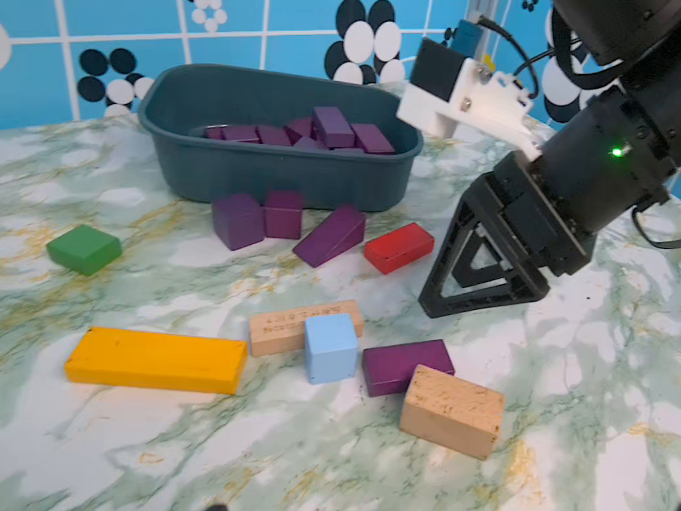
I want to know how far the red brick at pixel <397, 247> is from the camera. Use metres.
0.398
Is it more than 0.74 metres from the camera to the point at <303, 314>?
Nope
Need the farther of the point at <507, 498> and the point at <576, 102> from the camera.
point at <576, 102>
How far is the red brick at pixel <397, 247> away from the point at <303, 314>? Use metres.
0.111
